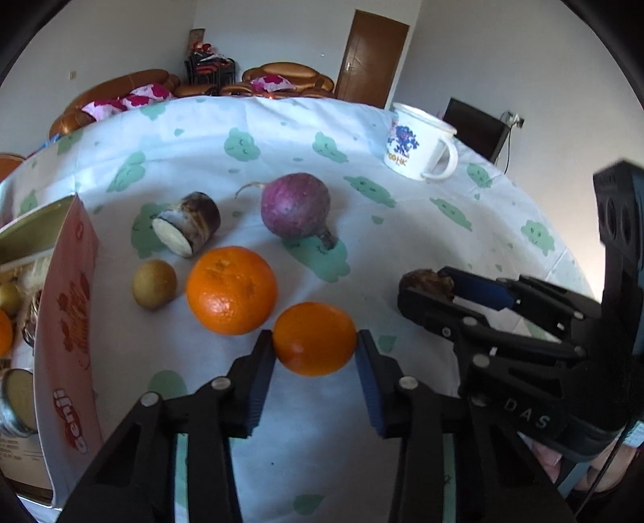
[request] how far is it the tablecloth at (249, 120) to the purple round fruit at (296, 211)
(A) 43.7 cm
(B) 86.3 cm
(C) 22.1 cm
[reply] C
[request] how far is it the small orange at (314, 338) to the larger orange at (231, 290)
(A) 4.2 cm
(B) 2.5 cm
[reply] A
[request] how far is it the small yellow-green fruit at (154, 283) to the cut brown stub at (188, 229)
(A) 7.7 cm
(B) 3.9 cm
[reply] B
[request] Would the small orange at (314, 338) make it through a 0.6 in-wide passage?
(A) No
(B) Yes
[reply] A
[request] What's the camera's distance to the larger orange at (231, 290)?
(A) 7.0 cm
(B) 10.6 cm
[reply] B
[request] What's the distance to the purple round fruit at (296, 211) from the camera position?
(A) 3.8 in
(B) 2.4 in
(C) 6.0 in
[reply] C
